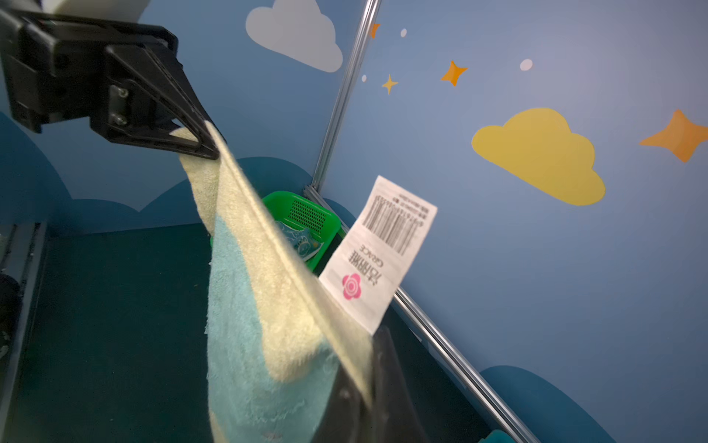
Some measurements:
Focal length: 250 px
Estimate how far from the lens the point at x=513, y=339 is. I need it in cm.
54.2 cm
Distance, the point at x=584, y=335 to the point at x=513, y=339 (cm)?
12.5 cm
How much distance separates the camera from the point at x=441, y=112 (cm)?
62.8 cm
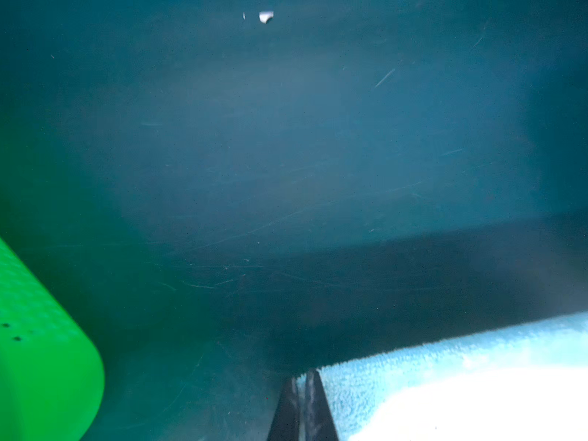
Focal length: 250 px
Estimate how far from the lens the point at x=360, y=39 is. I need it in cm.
20.4 cm
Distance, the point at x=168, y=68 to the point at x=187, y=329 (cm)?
17.9 cm
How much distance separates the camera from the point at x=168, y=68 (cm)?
19.6 cm
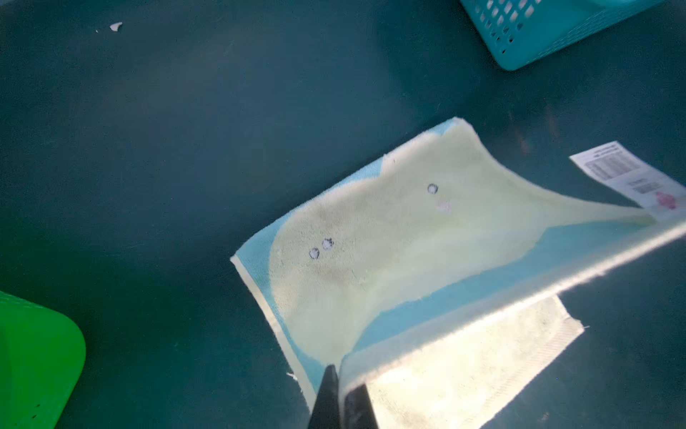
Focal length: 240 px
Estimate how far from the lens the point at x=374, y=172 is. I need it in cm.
23.5 cm
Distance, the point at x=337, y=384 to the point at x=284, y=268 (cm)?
14.3 cm
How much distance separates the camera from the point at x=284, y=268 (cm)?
21.5 cm
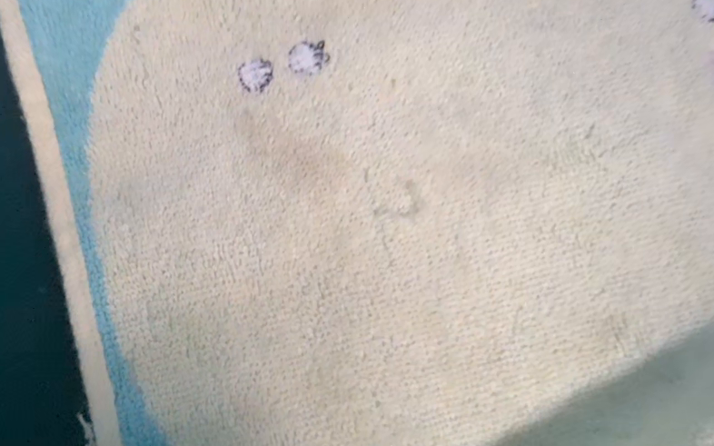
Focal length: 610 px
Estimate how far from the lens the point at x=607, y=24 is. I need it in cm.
19.4 cm
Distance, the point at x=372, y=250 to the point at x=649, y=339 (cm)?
7.1 cm
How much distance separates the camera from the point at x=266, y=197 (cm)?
15.7 cm
